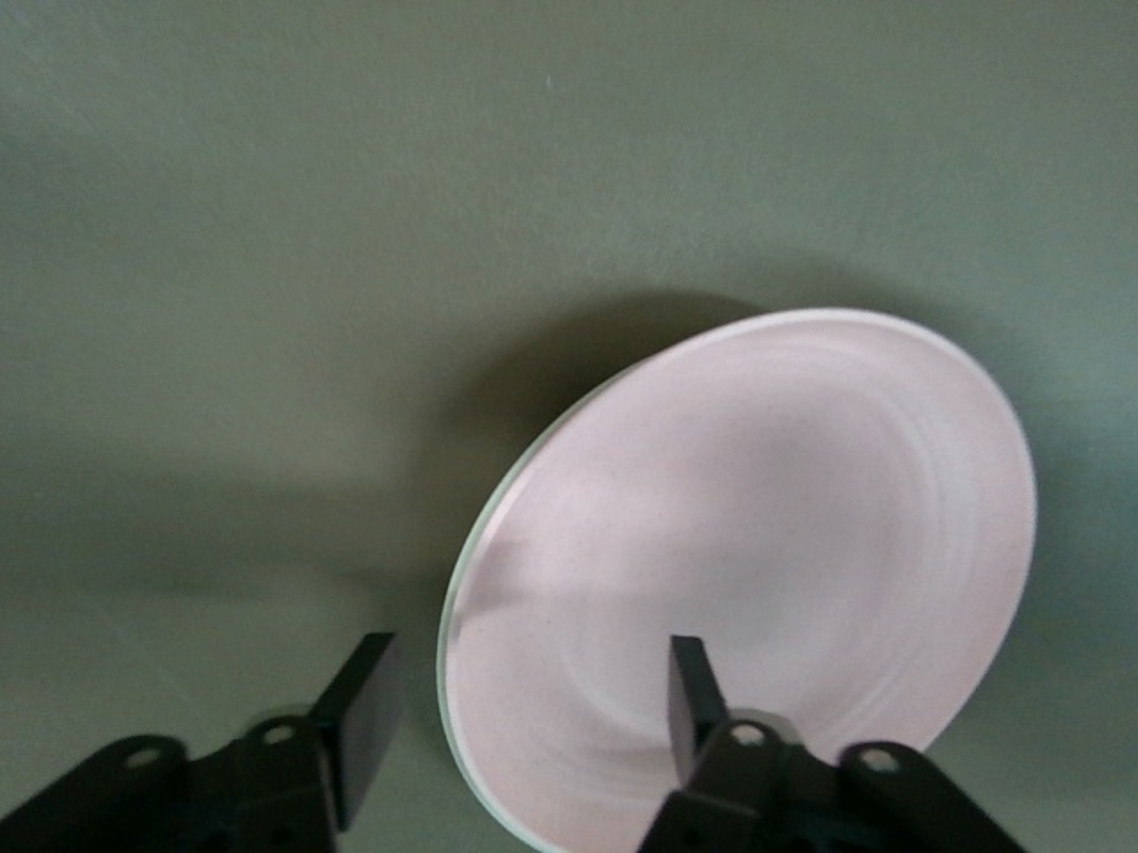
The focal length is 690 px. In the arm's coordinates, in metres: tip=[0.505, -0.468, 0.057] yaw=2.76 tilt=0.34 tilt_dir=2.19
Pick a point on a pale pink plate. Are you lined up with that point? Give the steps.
Pale pink plate: at (767, 550)
Where the gripper would land: (503, 623)
Gap right in the image ≈ 0.088 m
Gap up in the image ≈ 0.007 m
Image right, in the arm's axes = (cos(yaw), sin(yaw)) = (cos(2.76), sin(2.76)) = (-0.928, 0.372)
Image up, in the arm's axes = (-sin(yaw), cos(yaw)) = (-0.372, -0.928)
Move = gap right * image right + gap up * image up = 0.088 * (-0.928, 0.372) + 0.007 * (-0.372, -0.928) = (-0.084, 0.026) m
Target = tip + move = (0.505, -0.468) + (-0.084, 0.026) = (0.421, -0.442) m
Distance to move = sqrt((-0.084)^2 + 0.026^2) = 0.088 m
Lined up (within 0.02 m)? 0.088 >= 0.02, so no
